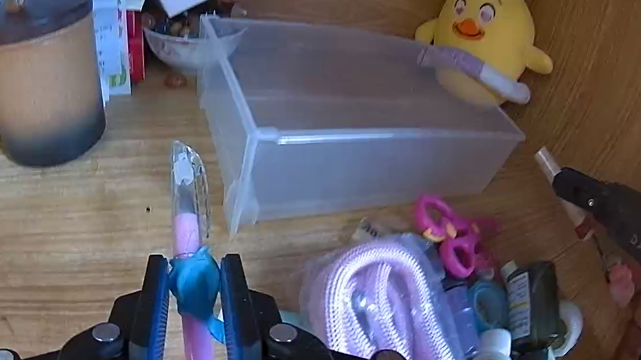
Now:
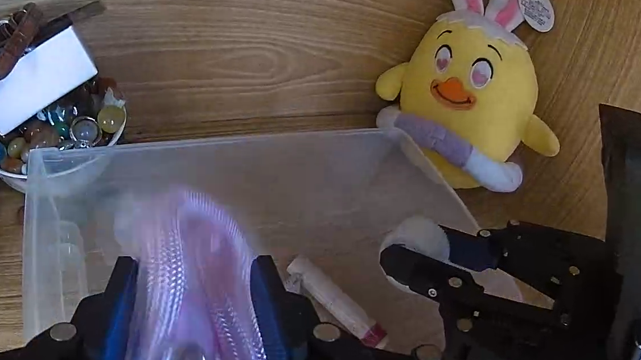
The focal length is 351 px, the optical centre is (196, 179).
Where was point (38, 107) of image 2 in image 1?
[196, 2]
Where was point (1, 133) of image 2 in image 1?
[169, 15]
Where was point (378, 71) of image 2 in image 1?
[415, 24]
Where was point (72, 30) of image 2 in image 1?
out of view
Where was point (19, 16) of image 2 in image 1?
out of view
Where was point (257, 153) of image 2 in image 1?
[335, 39]
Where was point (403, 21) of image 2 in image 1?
out of view
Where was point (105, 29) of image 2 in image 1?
out of view
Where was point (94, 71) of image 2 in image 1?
out of view
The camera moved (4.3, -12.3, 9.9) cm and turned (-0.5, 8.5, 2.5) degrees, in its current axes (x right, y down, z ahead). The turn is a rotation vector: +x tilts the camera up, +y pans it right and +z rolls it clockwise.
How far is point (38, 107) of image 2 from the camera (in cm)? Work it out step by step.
Same point in image 1: (196, 2)
Lens distortion: too large to triangulate
Depth ~ 19.0 cm
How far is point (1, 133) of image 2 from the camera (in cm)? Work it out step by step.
Same point in image 1: (169, 15)
Lens distortion: too large to triangulate
Depth ~ 18.9 cm
